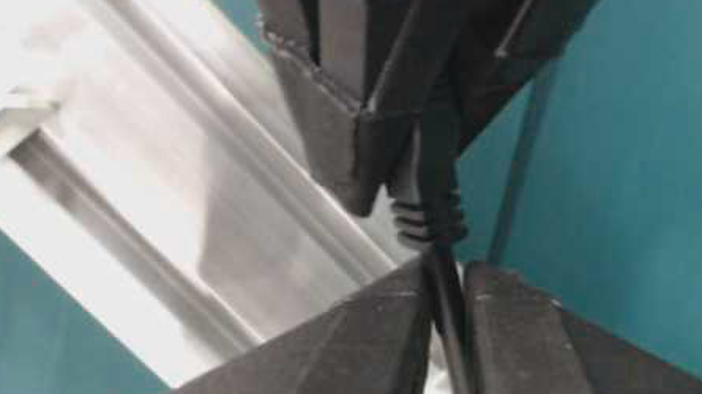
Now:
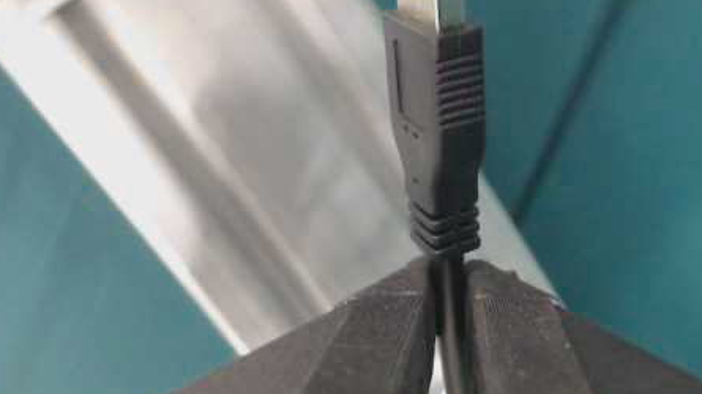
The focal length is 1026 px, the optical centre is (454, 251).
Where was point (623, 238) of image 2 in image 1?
[593, 280]
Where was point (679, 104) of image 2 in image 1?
[620, 145]
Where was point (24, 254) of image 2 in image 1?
[27, 387]
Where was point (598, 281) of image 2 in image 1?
hidden
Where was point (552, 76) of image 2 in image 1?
[493, 140]
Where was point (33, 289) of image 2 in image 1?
out of view
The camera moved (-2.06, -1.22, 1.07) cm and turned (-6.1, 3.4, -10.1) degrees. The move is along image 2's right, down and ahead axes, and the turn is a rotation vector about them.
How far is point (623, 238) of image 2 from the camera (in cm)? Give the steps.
Same point in image 1: (593, 280)
Lens distortion: small
Without the rotation = (593, 280) rotated by (6.1, -3.4, 10.1) degrees = (534, 190)
Parallax in x = 534 − 623 = -89 px
Pixels from centre = 534 − 454 = 80 px
Depth = (focal length × move right − pixels from centre × move ahead) / parallax = (1026 × (-2.06) − 80 × 1.07) / (-89) = (-2113.56 − 85.6) / (-89) = -2199.16 / (-89) = 24.7 cm
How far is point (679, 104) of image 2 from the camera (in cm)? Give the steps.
Same point in image 1: (620, 145)
Lens distortion: small
Without the rotation = (620, 145) rotated by (6.1, -3.4, 10.1) degrees = (586, 61)
Parallax in x = 586 − 679 = -93 px
Pixels from centre = 586 − 454 = 132 px
Depth = (focal length × move right − pixels from centre × move ahead) / parallax = (1026 × (-2.06) − 132 × 1.07) / (-93) = (-2113.56 − 141.24) / (-93) = -2254.8 / (-93) = 24.2 cm
